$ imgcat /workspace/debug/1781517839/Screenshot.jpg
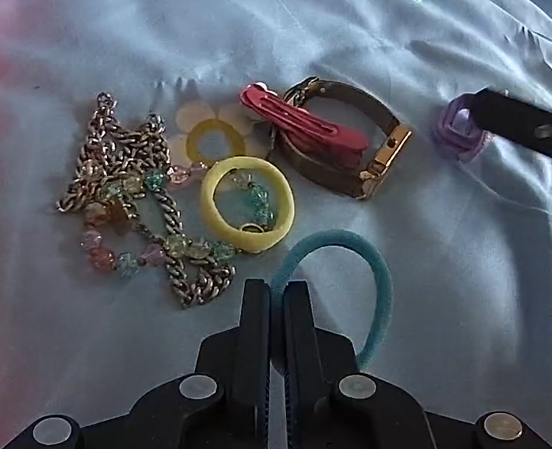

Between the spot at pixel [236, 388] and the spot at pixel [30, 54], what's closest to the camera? The spot at pixel [236, 388].
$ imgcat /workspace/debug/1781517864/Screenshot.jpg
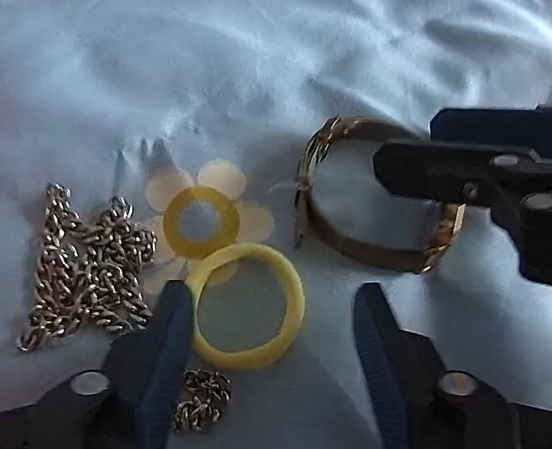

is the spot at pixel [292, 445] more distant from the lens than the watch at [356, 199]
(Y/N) N.
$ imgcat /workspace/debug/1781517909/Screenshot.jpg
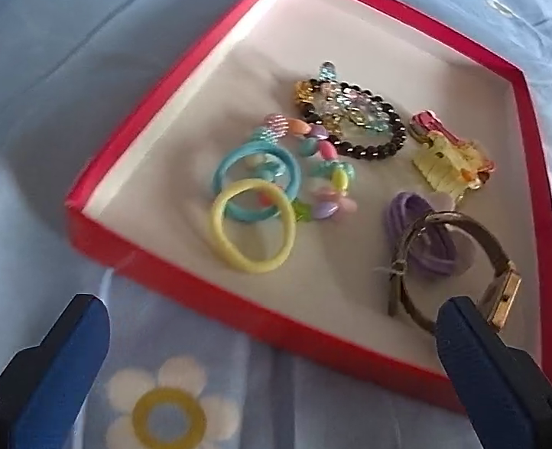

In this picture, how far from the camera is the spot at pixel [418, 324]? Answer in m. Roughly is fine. 0.19 m.
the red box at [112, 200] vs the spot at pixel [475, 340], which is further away The red box at [112, 200].
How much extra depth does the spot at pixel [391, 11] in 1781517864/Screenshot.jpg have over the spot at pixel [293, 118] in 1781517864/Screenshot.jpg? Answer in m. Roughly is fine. 0.04 m.
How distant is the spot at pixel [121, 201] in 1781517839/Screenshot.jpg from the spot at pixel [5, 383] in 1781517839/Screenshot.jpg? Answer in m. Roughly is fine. 0.08 m.
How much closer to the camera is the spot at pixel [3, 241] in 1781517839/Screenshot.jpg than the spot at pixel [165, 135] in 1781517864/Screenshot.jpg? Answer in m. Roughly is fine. 0.02 m.
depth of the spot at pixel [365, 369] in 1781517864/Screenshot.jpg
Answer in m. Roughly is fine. 0.10 m.
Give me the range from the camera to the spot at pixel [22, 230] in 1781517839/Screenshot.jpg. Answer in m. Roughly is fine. 0.15 m.
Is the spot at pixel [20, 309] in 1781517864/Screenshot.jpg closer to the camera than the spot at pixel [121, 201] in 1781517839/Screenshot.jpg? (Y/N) Y.
